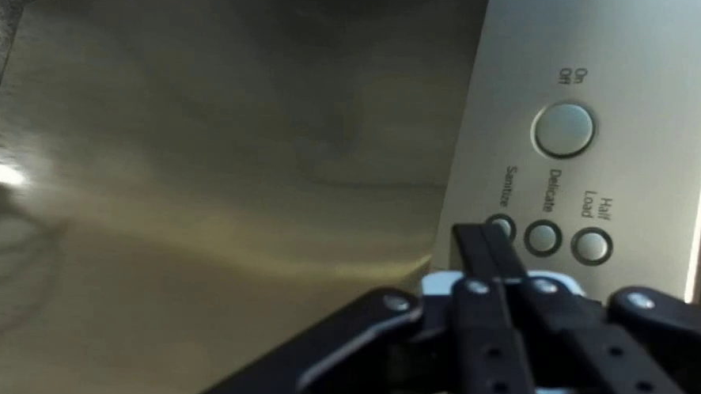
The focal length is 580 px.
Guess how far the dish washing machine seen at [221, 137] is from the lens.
14.9 in
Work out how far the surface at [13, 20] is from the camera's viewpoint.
29.8 in
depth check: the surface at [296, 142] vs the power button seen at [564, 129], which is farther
The surface at [296, 142]
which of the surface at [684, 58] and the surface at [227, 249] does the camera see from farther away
The surface at [227, 249]
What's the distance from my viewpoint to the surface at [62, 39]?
22.8 in
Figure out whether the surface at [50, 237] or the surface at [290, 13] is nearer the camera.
The surface at [290, 13]
